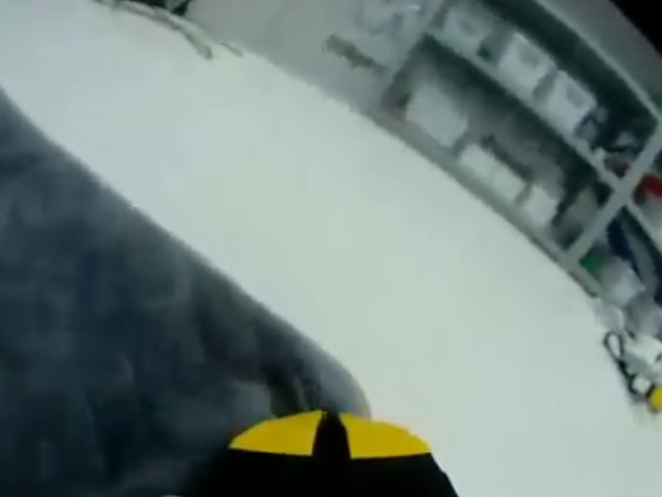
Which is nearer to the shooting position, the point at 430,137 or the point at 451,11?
the point at 451,11

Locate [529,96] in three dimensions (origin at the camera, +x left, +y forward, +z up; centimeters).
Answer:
(-107.8, 162.4, 81.5)

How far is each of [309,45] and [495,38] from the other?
51.22 inches

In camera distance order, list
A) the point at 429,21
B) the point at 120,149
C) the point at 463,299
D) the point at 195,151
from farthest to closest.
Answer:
the point at 429,21, the point at 463,299, the point at 195,151, the point at 120,149

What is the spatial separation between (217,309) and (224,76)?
0.450m

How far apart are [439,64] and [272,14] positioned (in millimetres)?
1236

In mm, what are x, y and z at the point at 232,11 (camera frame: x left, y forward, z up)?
(706, 2186, 1750)

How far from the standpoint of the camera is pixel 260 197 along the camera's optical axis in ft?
0.771

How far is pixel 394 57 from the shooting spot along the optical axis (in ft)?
7.367

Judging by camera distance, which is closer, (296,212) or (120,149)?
(120,149)

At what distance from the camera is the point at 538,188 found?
206.4 centimetres

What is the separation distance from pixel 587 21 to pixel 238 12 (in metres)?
2.624

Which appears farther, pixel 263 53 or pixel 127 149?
pixel 263 53

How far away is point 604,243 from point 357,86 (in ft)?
7.503

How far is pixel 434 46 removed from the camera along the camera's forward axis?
7.086ft

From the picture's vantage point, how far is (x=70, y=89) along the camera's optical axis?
0.207 meters

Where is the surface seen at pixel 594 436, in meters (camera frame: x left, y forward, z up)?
(-0.241, 0.231, -0.169)

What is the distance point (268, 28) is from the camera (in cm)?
224.1

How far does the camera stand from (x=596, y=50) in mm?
1415

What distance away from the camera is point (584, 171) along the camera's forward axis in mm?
2181

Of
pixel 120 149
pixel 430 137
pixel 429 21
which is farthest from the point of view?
pixel 430 137

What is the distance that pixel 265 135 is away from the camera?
1.127ft

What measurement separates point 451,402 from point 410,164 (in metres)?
0.542
